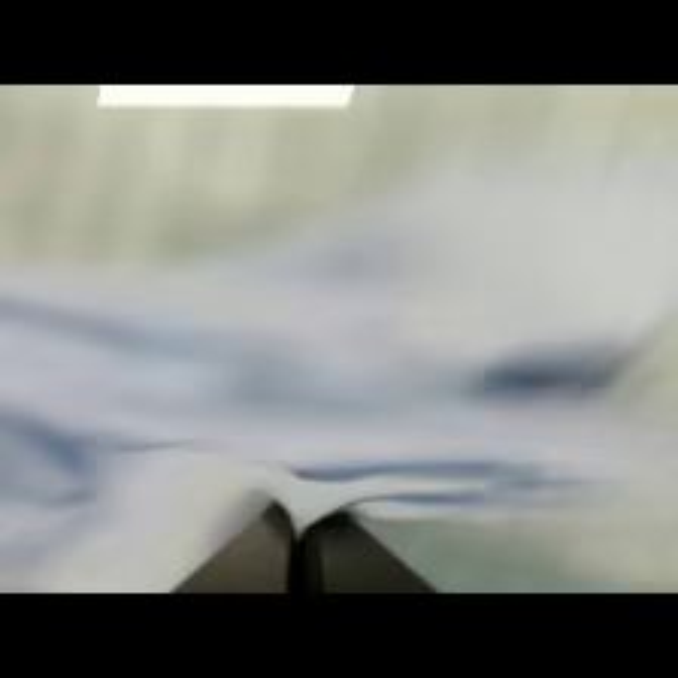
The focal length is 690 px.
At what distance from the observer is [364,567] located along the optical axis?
0.476ft
